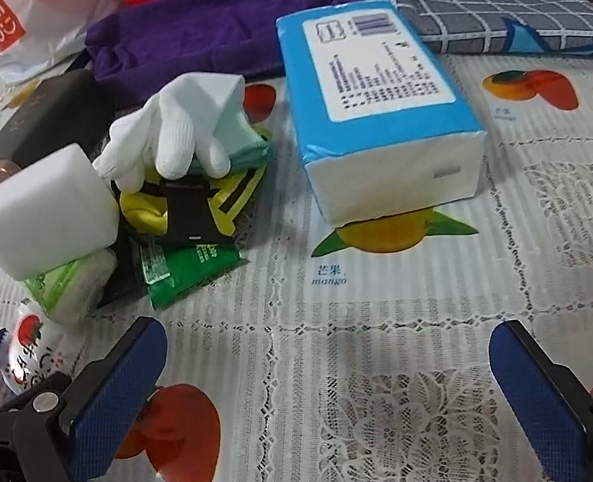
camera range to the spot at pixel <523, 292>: 16.4 centimetres
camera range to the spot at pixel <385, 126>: 16.5 centimetres
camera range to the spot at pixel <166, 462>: 15.5 centimetres
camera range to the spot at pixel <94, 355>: 19.5 centimetres
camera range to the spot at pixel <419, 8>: 29.0 centimetres
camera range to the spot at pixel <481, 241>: 18.5 centimetres
